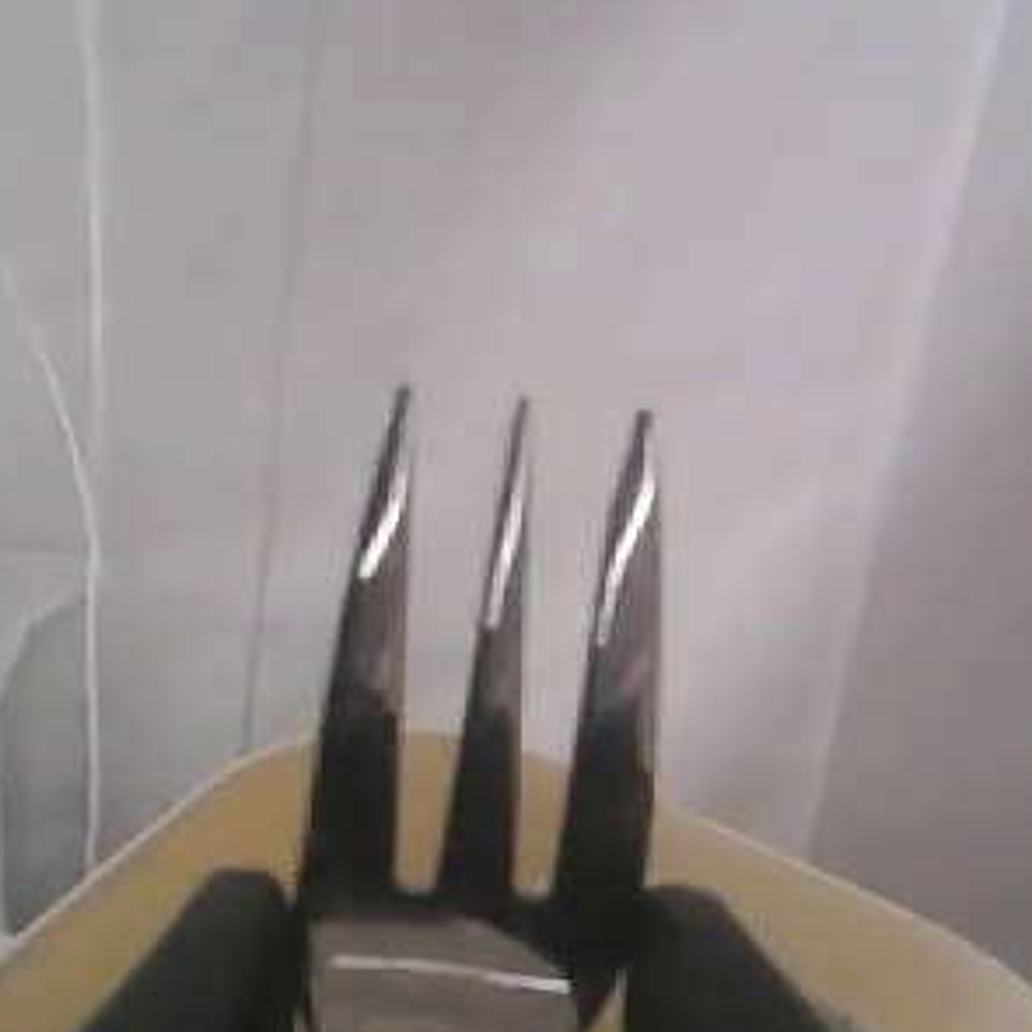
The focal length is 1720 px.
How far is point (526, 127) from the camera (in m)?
0.393
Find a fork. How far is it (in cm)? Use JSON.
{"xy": [453, 988], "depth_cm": 11.2}
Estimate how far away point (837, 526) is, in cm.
40.7
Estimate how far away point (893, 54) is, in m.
0.356
